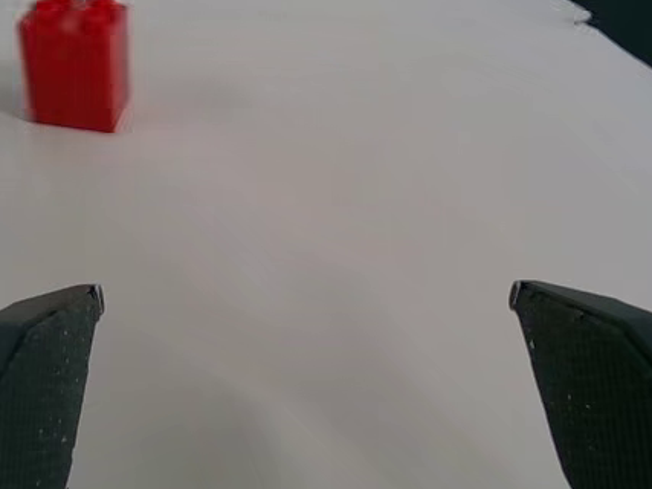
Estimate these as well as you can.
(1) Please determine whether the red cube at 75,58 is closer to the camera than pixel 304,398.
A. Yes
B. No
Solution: B
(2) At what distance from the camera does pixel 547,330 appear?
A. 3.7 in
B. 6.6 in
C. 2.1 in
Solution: A
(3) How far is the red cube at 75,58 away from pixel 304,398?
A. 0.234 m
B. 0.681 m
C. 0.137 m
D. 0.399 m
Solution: C
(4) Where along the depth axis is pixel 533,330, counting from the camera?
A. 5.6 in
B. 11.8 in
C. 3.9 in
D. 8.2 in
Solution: C
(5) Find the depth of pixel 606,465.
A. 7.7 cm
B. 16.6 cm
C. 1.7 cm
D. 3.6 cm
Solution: A
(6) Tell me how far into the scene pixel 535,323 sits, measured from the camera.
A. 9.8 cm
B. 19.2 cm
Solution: A
